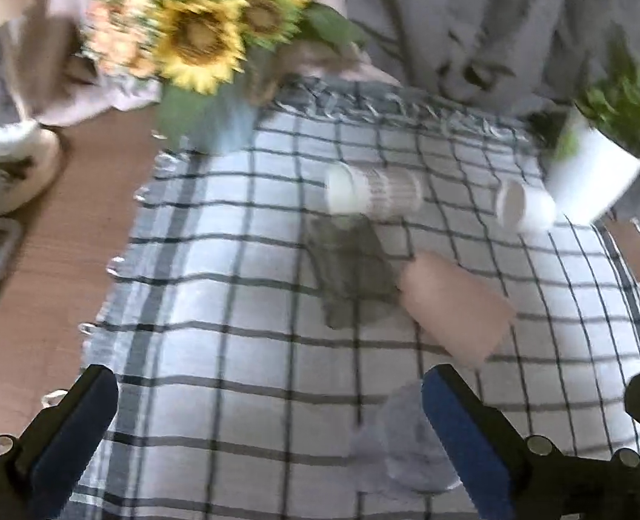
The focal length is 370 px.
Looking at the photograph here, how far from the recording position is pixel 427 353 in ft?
1.090

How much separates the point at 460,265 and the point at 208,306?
0.273 metres

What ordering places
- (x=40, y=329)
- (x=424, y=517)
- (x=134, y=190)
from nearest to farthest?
(x=424, y=517), (x=40, y=329), (x=134, y=190)

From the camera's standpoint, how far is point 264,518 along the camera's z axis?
0.757 ft

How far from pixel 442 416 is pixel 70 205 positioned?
1.578 ft

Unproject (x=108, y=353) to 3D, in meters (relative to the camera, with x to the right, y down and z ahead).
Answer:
(-0.189, 0.086, 0.291)

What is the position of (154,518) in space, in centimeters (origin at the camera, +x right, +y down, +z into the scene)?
(-12.0, 20.1, 21.5)

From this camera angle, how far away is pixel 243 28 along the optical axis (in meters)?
0.278

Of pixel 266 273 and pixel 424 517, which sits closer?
pixel 424 517

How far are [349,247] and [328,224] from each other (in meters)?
0.032

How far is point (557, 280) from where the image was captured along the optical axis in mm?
406

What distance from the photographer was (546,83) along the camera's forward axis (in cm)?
53.3

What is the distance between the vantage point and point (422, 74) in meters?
0.522

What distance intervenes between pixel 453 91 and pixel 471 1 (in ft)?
0.534

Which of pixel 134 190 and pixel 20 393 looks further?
pixel 134 190

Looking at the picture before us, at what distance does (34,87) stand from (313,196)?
1.733 feet

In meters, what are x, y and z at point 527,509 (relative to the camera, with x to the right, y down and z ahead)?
(0.043, 0.048, 0.053)

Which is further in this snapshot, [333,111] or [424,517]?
[333,111]

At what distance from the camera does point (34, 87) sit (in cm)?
45.1

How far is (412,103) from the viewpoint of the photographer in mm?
542

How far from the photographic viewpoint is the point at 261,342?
12.60 inches

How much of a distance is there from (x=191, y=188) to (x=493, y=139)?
19.25 inches

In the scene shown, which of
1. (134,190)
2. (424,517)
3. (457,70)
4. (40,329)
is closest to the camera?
(424,517)
